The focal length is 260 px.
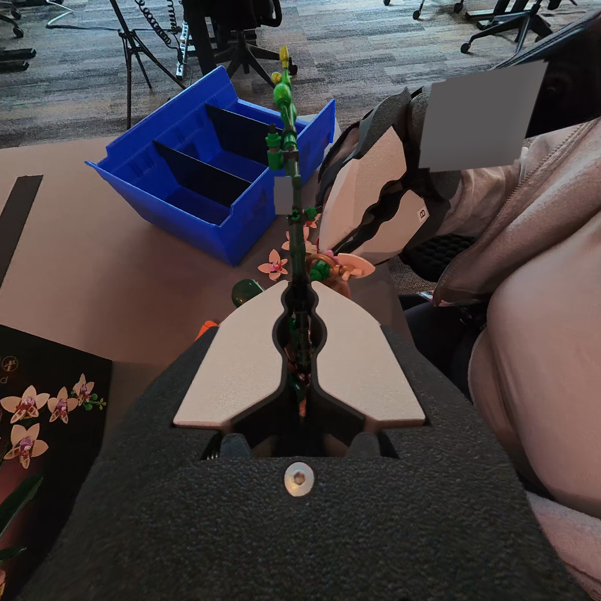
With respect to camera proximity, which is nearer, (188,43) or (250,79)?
(250,79)

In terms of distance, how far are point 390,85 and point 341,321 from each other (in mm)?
2387

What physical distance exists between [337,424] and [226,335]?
0.047m

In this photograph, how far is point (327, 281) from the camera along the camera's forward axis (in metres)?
0.133

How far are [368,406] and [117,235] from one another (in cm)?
48.1

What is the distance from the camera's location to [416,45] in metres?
2.067

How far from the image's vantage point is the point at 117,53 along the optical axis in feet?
6.864

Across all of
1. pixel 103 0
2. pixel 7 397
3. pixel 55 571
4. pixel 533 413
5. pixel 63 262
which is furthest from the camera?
pixel 103 0

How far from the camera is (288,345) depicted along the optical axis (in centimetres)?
15.1

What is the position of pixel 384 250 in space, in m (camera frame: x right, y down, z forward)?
(0.050, -0.030, 0.154)

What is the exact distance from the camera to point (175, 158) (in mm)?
379

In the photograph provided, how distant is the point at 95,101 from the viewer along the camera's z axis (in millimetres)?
1814

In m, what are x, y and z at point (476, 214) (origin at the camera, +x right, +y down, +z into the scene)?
(0.208, -0.101, 0.304)

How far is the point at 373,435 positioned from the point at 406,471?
0.036ft

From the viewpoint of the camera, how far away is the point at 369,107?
171.4cm

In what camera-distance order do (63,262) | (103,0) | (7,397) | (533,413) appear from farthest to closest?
(103,0)
(63,262)
(533,413)
(7,397)

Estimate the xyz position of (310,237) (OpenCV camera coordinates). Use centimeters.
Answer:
(1.5, -9.6, 39.4)

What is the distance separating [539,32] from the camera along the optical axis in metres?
1.938

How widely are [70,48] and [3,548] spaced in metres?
3.485

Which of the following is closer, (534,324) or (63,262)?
(534,324)

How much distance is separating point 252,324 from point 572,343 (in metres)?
0.258

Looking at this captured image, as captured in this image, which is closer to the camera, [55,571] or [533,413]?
[55,571]

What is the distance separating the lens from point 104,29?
228.7 cm
